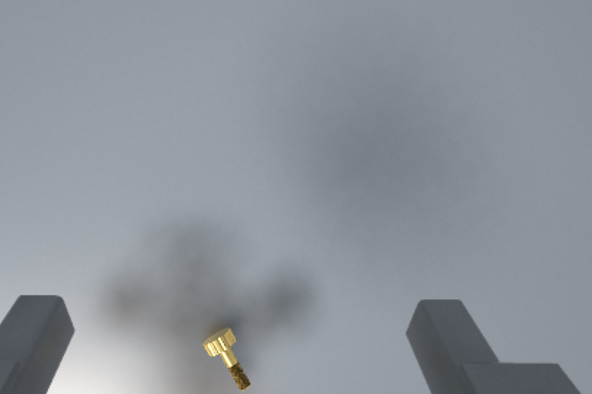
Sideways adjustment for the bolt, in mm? 10 to the left
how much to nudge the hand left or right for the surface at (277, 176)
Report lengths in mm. 17 to the right
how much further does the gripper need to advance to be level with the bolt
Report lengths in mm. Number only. 30
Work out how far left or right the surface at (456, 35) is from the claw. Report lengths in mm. 116 to the right
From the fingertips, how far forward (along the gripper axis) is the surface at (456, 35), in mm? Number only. 155
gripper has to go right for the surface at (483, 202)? yep
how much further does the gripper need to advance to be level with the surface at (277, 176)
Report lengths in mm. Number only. 94
